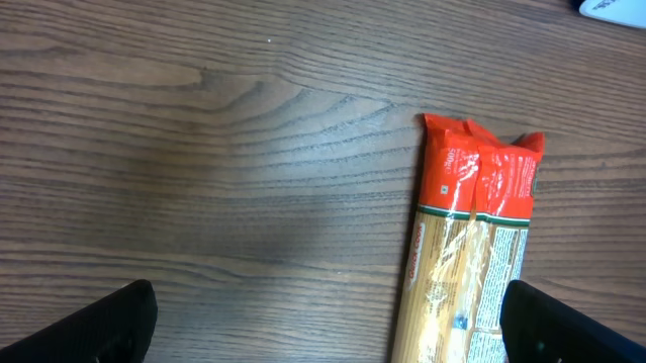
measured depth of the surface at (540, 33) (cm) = 25
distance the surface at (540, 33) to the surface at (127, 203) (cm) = 32
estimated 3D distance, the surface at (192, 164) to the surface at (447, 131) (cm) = 17
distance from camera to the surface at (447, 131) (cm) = 22
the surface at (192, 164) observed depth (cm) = 22
